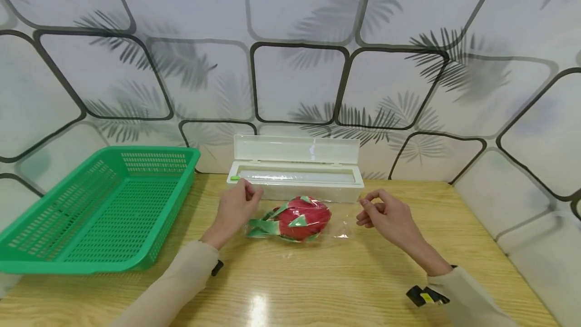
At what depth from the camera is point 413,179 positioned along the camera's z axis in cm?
65.9

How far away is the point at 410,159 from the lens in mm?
609

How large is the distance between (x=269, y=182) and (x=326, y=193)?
14.6cm

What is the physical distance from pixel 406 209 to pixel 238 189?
321 millimetres

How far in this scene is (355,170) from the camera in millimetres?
578

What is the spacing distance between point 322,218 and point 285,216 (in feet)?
0.25

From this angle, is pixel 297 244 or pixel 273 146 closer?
pixel 297 244

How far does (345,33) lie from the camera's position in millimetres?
398

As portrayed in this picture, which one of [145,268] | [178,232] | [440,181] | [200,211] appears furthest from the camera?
[440,181]

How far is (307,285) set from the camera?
16.64 inches

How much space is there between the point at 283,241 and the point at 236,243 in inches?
4.09

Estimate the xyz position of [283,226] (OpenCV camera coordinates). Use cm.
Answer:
(-1.4, 14.4, 44.7)

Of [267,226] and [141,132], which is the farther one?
[141,132]

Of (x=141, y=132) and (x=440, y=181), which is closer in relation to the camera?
(x=141, y=132)

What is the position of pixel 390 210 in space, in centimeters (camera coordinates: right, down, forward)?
(18.0, 9.4, 38.9)

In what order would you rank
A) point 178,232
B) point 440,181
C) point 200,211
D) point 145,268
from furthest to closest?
point 440,181 > point 200,211 > point 178,232 > point 145,268

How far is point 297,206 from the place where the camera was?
1.491 feet

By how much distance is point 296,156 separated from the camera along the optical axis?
59.4cm

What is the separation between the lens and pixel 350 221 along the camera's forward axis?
53.3 cm

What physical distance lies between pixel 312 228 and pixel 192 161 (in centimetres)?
34.2

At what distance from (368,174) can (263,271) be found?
1.352 feet

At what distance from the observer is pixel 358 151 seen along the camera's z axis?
583 mm

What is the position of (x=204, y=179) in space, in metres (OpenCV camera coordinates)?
(-0.250, 0.053, 0.641)
